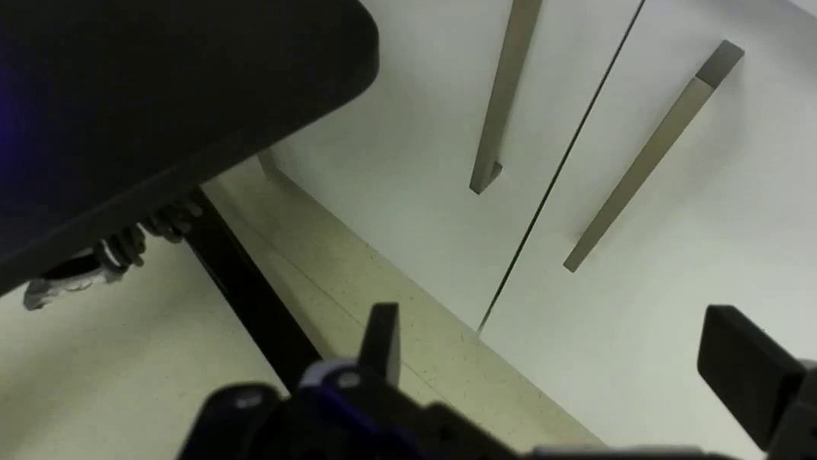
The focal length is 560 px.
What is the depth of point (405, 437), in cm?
9.0
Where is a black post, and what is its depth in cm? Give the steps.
Location: (247, 289)
Edge pixels: (228, 302), (264, 277)
Size in pixels = √((264 − 228)² + (302 − 277)²) = 44 px
Physical size ≈ 8.1 cm
Depth = focal length × physical size ÷ size in pixels = 560 × 8.1 ÷ 44 = 103.1 cm
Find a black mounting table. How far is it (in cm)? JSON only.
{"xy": [180, 69], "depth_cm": 21.7}
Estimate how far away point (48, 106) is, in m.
0.204
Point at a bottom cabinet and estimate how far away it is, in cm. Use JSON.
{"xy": [790, 213], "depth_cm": 32.8}
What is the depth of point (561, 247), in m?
0.539
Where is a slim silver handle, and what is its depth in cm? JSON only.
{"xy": [637, 172], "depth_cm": 34.4}
